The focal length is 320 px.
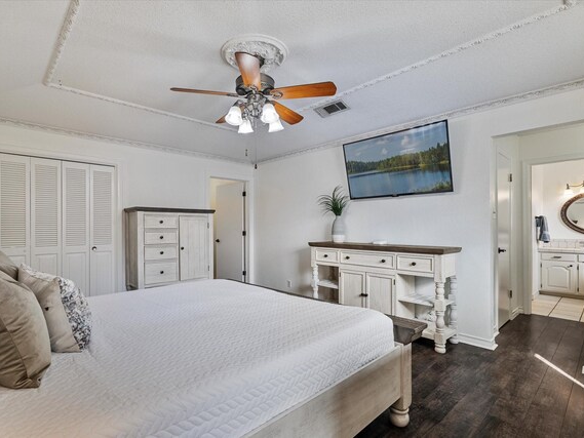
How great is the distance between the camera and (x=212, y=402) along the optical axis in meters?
1.04

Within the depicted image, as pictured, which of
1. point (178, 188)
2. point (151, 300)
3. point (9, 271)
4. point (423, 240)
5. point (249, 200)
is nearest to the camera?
point (9, 271)

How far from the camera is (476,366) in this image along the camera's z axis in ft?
9.04

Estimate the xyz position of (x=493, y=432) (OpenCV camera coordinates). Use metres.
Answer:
(1.16, 1.23, 1.89)

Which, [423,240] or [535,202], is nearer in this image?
[423,240]

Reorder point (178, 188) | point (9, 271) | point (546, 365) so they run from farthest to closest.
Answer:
point (178, 188), point (546, 365), point (9, 271)

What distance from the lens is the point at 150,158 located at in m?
4.31

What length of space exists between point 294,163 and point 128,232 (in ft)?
8.40

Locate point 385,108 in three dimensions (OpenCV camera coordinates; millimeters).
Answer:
(1000, -1194, 3465)

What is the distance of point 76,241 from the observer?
365 cm

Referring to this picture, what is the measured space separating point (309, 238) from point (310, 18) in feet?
10.2

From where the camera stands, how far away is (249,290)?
2.55 m

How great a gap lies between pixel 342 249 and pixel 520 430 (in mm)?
2165

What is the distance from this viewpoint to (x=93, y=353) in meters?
1.29

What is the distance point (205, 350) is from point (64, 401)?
514mm

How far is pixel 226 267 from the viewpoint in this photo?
19.0ft

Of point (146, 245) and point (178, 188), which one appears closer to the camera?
point (146, 245)

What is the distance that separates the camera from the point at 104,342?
142cm

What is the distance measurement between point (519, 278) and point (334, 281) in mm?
2448

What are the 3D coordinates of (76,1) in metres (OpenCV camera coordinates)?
(-1.29, -1.30, 1.83)

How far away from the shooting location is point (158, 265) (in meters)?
3.89

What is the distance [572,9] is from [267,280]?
4.58 metres

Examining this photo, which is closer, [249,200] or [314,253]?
[314,253]
